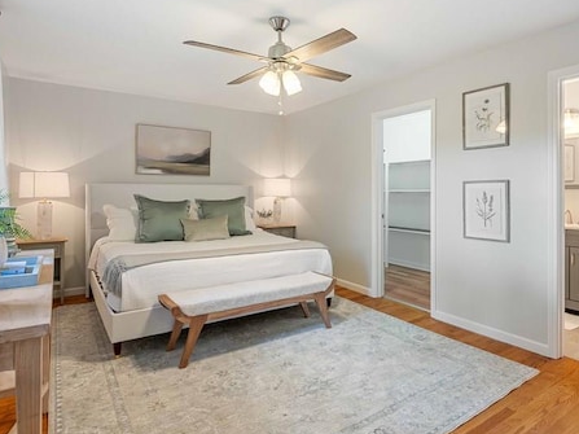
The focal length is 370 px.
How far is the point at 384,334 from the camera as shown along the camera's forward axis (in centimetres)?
309

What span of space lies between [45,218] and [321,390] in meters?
3.55

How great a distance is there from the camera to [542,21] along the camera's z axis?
7.63ft

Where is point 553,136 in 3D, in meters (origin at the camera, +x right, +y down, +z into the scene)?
(1.90, -0.58, 2.45)

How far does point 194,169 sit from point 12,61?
2.11 metres

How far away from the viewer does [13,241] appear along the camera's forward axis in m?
2.36

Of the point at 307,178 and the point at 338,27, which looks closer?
the point at 338,27

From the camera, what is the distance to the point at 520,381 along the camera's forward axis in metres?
2.28

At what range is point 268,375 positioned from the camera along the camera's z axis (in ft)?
8.23

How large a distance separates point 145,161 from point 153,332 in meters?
2.63

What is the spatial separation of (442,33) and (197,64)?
2.23m

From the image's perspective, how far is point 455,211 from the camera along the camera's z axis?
10.5 ft

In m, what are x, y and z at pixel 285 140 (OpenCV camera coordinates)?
(-0.04, -1.19, 5.72)

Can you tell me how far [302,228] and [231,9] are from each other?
3.43m

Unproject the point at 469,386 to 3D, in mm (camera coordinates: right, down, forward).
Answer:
(1114, 1039, 2246)

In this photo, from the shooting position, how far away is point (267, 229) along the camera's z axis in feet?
17.3

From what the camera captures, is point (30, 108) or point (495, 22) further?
point (30, 108)

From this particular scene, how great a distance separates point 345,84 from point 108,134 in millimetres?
2876

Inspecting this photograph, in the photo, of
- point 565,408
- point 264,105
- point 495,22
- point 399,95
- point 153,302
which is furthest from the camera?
point 264,105

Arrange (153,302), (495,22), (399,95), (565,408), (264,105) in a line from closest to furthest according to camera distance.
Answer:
(565,408) < (495,22) < (153,302) < (399,95) < (264,105)

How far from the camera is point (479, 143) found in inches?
116

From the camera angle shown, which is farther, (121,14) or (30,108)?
(30,108)

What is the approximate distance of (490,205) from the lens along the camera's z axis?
2.90 m
